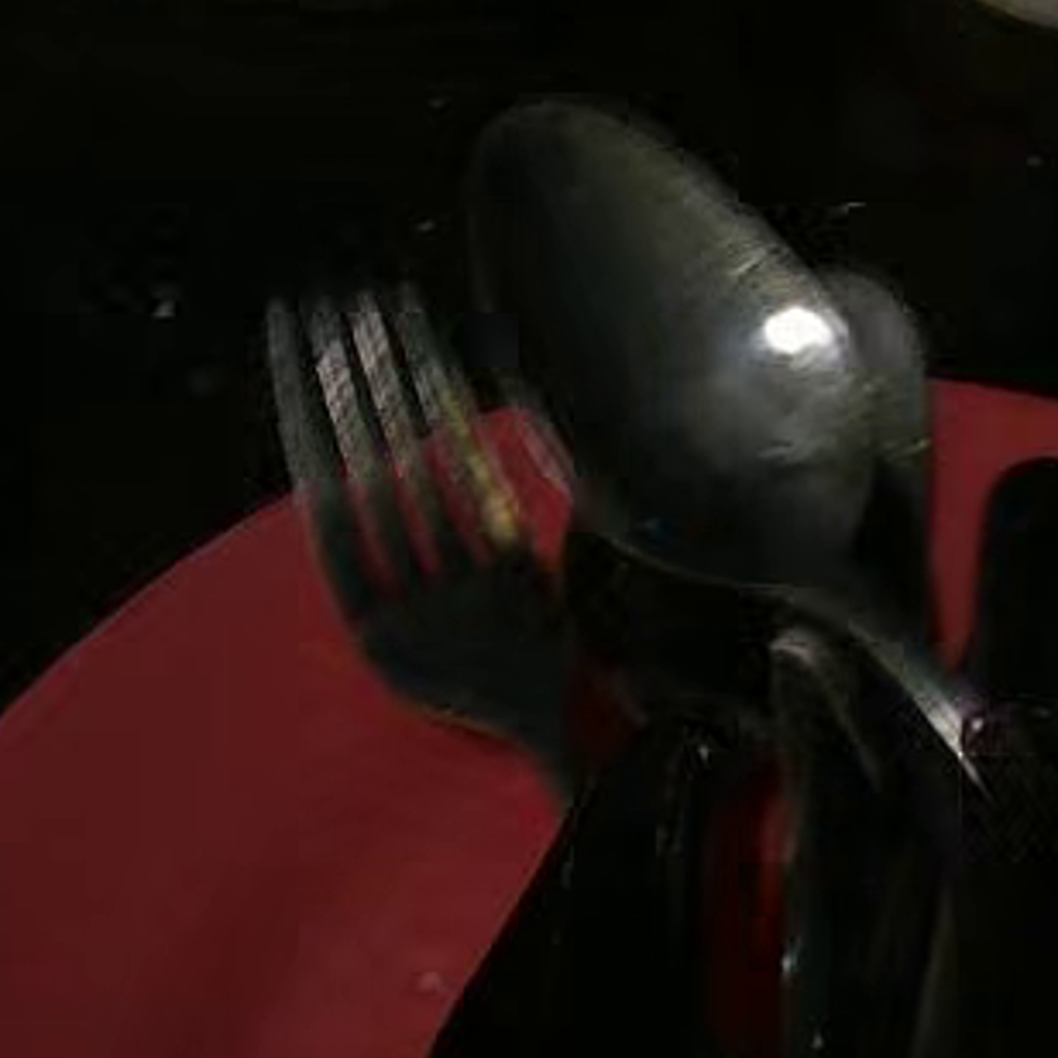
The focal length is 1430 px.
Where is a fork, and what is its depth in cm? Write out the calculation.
Pixel: (444, 589)
Edge pixels: (326, 582), (516, 501)
Size in pixels = √((516 − 326)² + (582 − 501)²) = 207 px
Physical size ≈ 2.2 cm
Depth = focal length × physical size ÷ size in pixels = 1430 × 2.2 ÷ 207 = 15.2 cm
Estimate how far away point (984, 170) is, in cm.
27.9
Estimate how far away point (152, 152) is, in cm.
24.8
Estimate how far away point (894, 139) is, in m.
0.28
